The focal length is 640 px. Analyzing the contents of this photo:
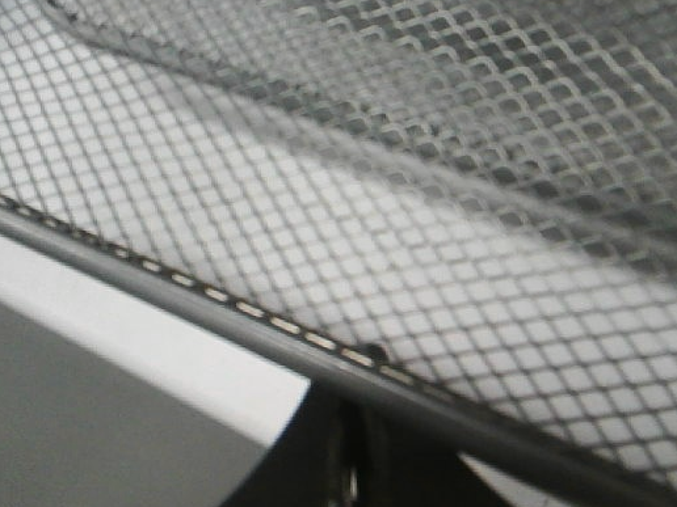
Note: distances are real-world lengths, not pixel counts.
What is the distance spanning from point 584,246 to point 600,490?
0.088 m

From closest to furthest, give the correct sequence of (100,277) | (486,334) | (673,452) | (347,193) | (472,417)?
(472,417)
(100,277)
(673,452)
(486,334)
(347,193)

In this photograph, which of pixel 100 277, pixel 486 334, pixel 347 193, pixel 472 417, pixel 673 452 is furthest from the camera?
pixel 347 193

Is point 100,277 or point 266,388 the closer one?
point 100,277

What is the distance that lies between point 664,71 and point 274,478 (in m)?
0.158

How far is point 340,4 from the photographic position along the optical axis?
0.203 meters

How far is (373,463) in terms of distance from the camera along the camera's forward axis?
0.080m

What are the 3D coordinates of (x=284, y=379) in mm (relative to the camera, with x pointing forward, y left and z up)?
(203, 17, -39)

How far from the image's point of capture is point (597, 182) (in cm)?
17.1

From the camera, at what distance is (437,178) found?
0.182 metres

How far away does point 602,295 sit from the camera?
161 mm

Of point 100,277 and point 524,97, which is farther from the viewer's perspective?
point 524,97

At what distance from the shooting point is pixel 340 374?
0.102 meters

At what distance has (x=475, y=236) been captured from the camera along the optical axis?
0.174 metres

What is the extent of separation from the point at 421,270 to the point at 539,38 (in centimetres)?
7.7

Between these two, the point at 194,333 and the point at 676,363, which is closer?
the point at 676,363

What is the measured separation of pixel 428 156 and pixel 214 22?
87 mm

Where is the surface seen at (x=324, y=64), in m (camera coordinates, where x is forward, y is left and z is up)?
(0.200, 0.004, 0.059)

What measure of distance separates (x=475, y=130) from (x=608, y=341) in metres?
0.068

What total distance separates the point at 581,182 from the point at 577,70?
34 mm

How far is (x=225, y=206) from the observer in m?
0.197

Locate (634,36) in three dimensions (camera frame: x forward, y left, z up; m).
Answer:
(0.180, -0.083, 0.061)

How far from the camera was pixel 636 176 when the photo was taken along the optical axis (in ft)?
0.556
